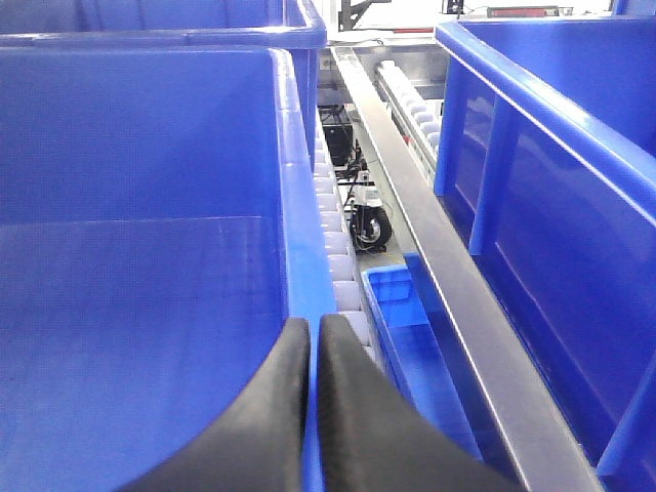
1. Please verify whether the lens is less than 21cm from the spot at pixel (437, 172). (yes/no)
no
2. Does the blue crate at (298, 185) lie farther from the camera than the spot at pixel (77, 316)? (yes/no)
no
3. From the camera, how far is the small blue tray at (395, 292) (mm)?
roughly 1046mm
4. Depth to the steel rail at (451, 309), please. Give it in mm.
roughly 332mm
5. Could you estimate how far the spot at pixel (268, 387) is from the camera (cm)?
roughly 8.4cm
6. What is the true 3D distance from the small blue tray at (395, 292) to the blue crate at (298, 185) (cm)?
roughly 85.0cm
